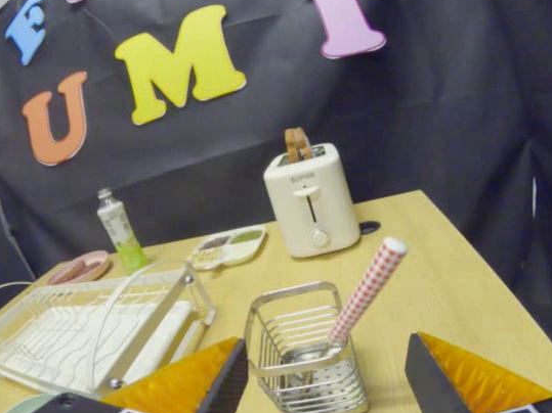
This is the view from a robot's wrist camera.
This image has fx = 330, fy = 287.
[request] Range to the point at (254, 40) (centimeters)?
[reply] Roughly 74.8 cm
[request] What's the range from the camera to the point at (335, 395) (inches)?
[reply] Roughly 7.8 in
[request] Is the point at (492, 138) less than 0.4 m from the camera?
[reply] No
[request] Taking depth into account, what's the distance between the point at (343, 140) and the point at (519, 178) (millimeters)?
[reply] Roughly 474 mm
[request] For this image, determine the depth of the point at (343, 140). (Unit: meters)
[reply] Roughly 0.773 m
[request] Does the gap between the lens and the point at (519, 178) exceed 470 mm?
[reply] Yes
